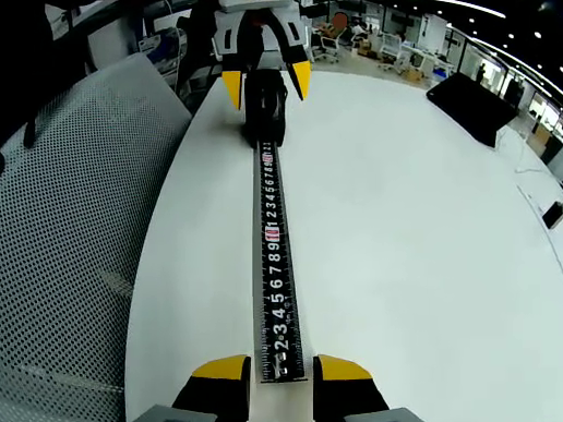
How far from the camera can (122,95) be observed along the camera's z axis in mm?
216

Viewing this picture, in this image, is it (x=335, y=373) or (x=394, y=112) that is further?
(x=394, y=112)

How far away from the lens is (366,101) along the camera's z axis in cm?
38.0

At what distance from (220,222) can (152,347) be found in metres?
0.114

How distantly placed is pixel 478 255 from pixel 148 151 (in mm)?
392

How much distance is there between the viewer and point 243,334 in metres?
0.131

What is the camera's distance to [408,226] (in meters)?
0.190

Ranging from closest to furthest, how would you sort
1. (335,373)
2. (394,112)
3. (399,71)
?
(335,373) → (394,112) → (399,71)

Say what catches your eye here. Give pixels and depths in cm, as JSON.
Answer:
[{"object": "blade", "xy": [276, 280], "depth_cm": 15.1}, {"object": "case", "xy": [263, 91], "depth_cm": 24.1}]

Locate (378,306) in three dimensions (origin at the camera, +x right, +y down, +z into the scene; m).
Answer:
(0.069, 0.066, 0.142)

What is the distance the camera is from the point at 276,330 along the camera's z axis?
12.5 centimetres

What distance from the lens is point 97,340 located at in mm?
111

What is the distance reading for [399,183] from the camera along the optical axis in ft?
0.747

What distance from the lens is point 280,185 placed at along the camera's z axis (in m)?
0.217

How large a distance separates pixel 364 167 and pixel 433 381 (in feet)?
0.711

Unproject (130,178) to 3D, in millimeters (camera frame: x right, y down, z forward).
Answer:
(-165, -42, 214)

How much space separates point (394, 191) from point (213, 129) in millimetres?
242

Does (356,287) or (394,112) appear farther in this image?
(394,112)
